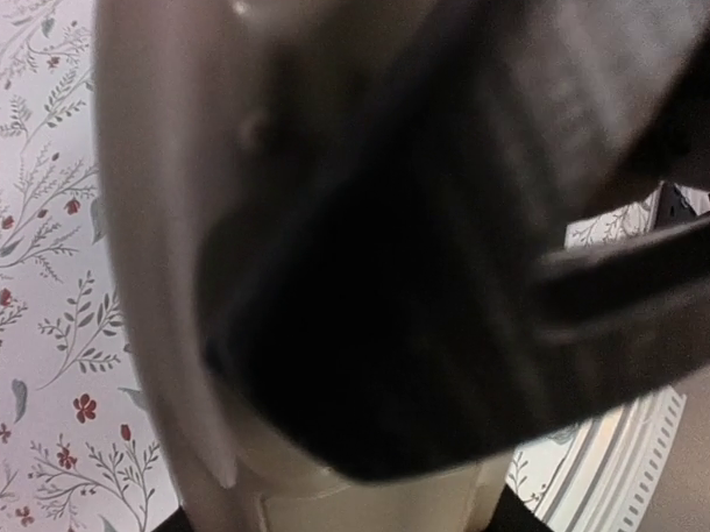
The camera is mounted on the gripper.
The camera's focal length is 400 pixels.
What's the depth of point (9,232) in this frame? Tell me briefly.
Somewhere near 200 mm.
What distance is point (65,214) from the camera at? Answer in a sentence.
Point (65,214) sits about 213 mm away.
Could you estimate how far point (38,270) is from the camera? Answer in a sentence.
That's 200 mm.
What's the camera's distance to point (98,313)? Tell me briefly.
About 204 mm.
Is point (686,203) nearer the camera than point (116,502) is? Return a boolean.
False
